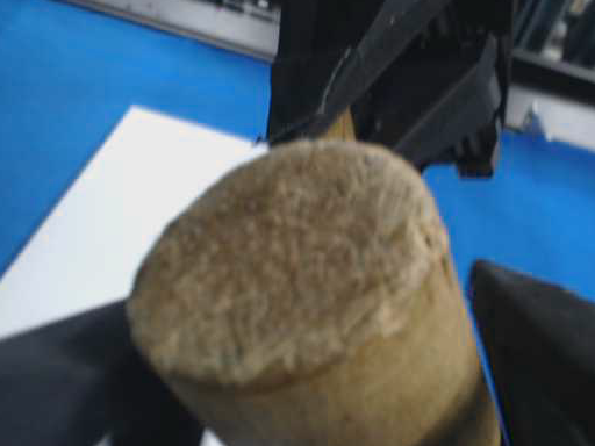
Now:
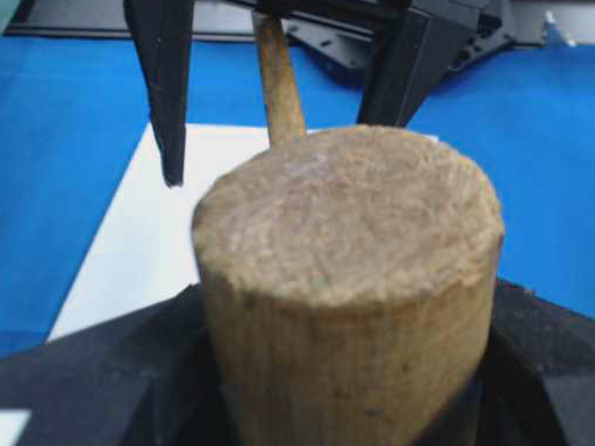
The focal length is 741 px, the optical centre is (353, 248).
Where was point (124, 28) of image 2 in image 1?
[123, 8]
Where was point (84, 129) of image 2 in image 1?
[64, 98]
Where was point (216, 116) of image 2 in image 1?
[201, 120]
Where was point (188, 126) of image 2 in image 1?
[172, 122]
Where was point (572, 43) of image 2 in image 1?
[549, 136]
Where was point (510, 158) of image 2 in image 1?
[476, 231]
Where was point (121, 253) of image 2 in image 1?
[80, 233]
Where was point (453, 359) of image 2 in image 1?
moved
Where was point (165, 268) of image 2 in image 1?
[122, 259]
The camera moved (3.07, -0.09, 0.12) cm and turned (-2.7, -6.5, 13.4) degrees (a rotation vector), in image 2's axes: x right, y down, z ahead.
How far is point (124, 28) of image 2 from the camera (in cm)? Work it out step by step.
Match in image 1: (123, 8)
Lens distortion: small
Without the rotation = (123, 8) rotated by (2.7, 6.5, -13.4) degrees = (157, 27)
Shift in x = 157 - 124 = 33 px
Pixels from centre = 157 - 353 = -196 px
Depth = (focal length * move right - pixels from centre * move ahead) / shift = (741 * 3.07 - (-196) * 0.12) / 33 = (2274.87 - (-23.52)) / 33 = 2298.39 / 33 = 69.6 cm
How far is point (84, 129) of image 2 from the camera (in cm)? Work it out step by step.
Match in image 1: (64, 98)
Lens distortion: small
Without the rotation = (64, 98) rotated by (2.7, 6.5, -13.4) degrees = (125, 128)
Shift in x = 125 - 84 = 41 px
Pixels from centre = 125 - 353 = -228 px
Depth = (focal length * move right - pixels from centre * move ahead) / shift = (741 * 3.07 - (-228) * 0.12) / 41 = (2274.87 - (-27.36)) / 41 = 2302.23 / 41 = 56.2 cm
